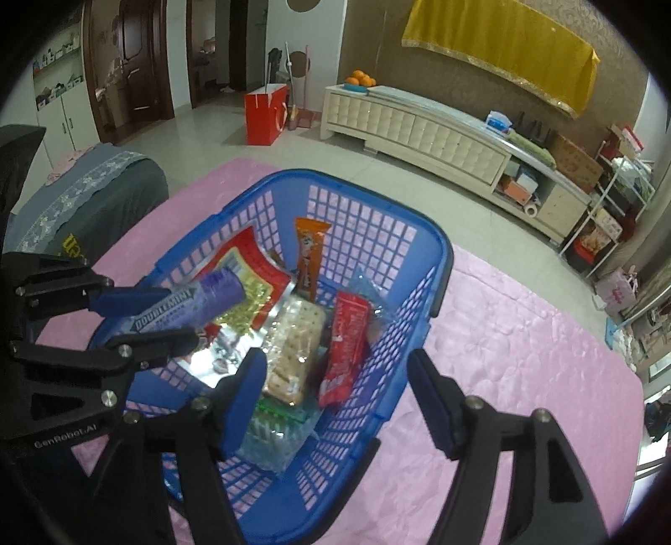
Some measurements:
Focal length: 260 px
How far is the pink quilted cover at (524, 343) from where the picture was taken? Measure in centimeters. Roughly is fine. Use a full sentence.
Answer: From the lens, the pink quilted cover at (524, 343) is about 28 cm away.
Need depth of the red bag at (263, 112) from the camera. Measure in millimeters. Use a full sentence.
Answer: The depth of the red bag at (263, 112) is 1172 mm.
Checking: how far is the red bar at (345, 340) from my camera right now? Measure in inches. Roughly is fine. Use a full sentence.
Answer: The red bar at (345, 340) sits 8 in from the camera.
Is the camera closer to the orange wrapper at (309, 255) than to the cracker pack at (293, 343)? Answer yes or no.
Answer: No.
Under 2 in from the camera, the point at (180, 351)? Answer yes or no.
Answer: No.
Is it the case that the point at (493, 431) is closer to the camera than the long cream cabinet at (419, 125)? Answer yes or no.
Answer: Yes.
